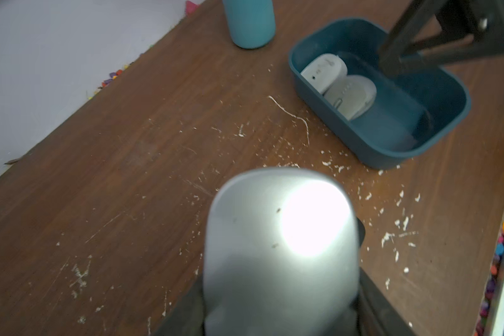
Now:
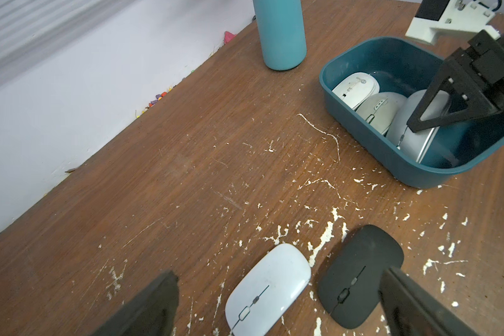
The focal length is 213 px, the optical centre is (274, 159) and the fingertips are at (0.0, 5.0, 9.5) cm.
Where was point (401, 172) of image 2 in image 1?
[365, 155]
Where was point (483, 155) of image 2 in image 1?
[436, 137]
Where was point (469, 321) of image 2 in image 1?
[416, 284]
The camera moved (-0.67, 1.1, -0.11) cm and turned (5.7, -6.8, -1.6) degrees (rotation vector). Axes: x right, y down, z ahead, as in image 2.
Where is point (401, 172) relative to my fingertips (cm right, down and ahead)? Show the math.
In image 1: (365, 155)
Lens distortion: small
Corrected for the turn = (365, 155) rotated by (-5.7, 6.8, 1.6) degrees = (397, 180)
Disparity in y = 180 - 172 = 8 px, too small to triangulate
Depth by eye ~ 27.5 cm
Right of the camera = (x - centre x) * depth / focal length = (401 - 274) * 27.5 / 213 = 16.4 cm
Down from the camera = (y - centre y) * depth / focal length = (172 - 159) * 27.5 / 213 = 1.7 cm
From the fingertips = (right, down, depth) - fingertips = (16.4, 1.7, 27.5) - (0.0, 5.0, 9.5) = (16.4, -3.3, 18.0) cm
Would closing now pinch that exact spot? no
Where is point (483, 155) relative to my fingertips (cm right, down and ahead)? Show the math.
In image 1: (436, 137)
Lens distortion: small
Corrected for the turn = (436, 137) rotated by (-5.7, 6.8, 1.6) degrees = (480, 162)
Disparity in y = 162 - 155 = 7 px, too small to triangulate
Depth by eye ~ 22.9 cm
Right of the camera = (x - centre x) * depth / focal length = (483 - 274) * 22.9 / 213 = 22.5 cm
Down from the camera = (y - centre y) * depth / focal length = (155 - 159) * 22.9 / 213 = -0.4 cm
From the fingertips = (right, down, depth) - fingertips = (22.5, -0.4, 22.9) - (0.0, 5.0, 9.5) = (22.5, -5.4, 13.4) cm
Would closing now pinch that exact spot? no
